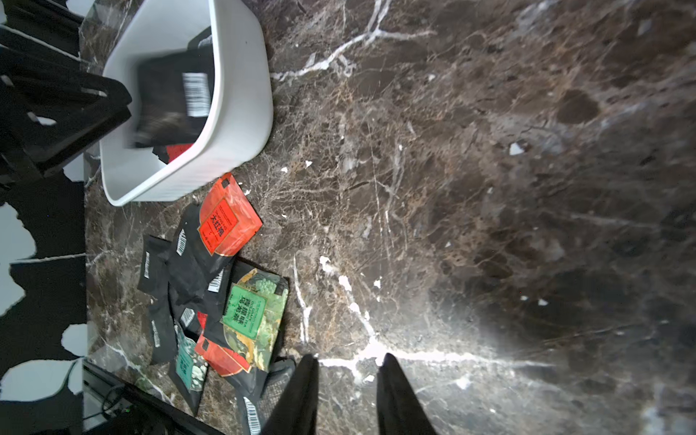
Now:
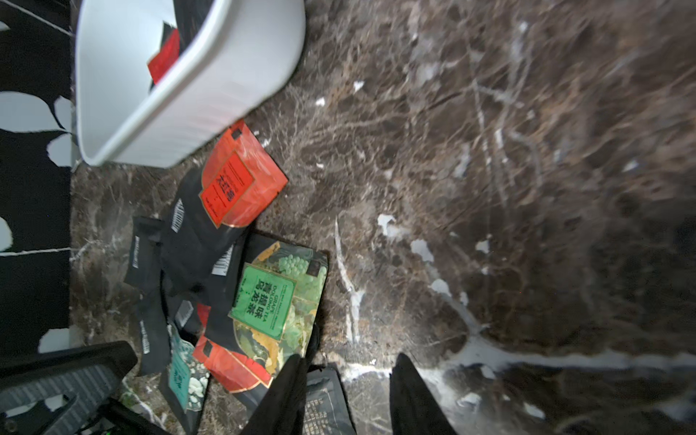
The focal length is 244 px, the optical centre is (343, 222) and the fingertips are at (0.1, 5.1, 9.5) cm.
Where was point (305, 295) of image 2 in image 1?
[272, 309]
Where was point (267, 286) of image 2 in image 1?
[247, 301]
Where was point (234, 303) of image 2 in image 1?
[224, 313]
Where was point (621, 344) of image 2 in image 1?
[441, 347]
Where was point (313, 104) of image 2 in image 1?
[279, 170]
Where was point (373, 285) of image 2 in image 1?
[316, 304]
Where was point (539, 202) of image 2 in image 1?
[405, 259]
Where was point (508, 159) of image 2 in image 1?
[391, 230]
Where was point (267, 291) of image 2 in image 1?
[247, 305]
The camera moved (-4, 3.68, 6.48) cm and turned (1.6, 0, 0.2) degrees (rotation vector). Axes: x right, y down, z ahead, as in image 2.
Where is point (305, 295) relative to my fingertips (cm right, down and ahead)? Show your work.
Match in image 1: (272, 309)
Lens distortion: small
With the camera's turn undone = (272, 309) rotated by (-1.6, 0, -0.2) degrees = (272, 317)
Parallax in x = 272 - 305 = -33 px
Pixels from centre = 272 - 343 = -71 px
Depth = (focal length * move right - pixels from centre * move ahead) / parallax = (244 * (-4) - (-71) * 6.48) / (-33) = (-976 - (-460.08)) / (-33) = -515.92 / (-33) = 15.6 cm
Right of the camera: about -2.5 cm
Down from the camera: about 4.3 cm
Offset = (right, down, depth) - fingertips = (-2.5, 4.3, 15.6) - (0.1, 5.1, 9.5) = (-2.6, -0.8, 6.1) cm
Is that point where the fingertips would close? no
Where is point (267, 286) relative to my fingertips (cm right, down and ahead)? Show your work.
Match in image 1: (247, 301)
Lens distortion: small, but non-square pixels can throw off triangulation
Depth by eye: about 17.0 cm
Right of the camera: about -5.3 cm
Down from the camera: about 4.1 cm
Offset = (right, down, depth) - fingertips = (-5.3, 4.1, 17.0) - (0.1, 5.1, 9.5) = (-5.4, -1.0, 7.5) cm
Is that point where the fingertips would close? no
